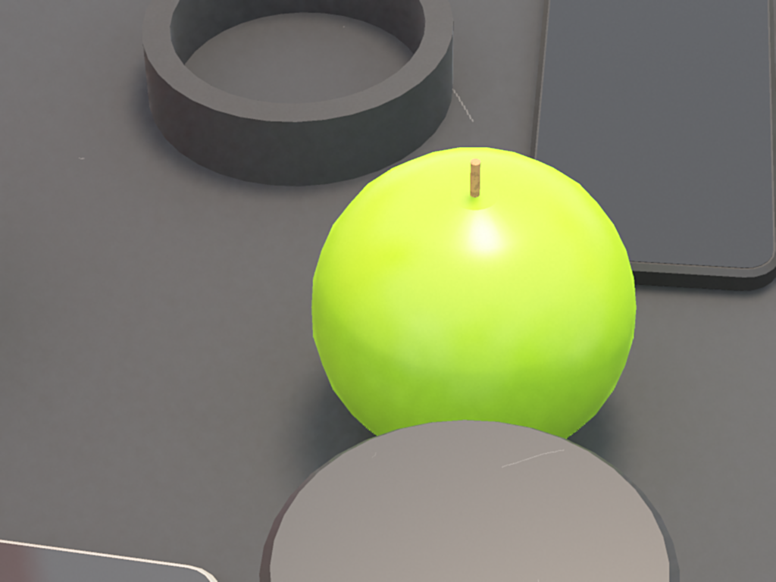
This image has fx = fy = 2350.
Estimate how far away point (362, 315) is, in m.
0.560
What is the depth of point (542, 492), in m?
0.426
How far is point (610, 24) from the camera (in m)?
0.722
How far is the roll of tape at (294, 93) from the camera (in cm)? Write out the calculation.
Actual size ≈ 9.0 cm
Endpoints: (148, 93), (452, 93)
Size in pixels = 452 - 148 = 304 px
Depth = focal length × actual size / size in pixels = 2350 × 9.0 / 304 = 69.6 cm
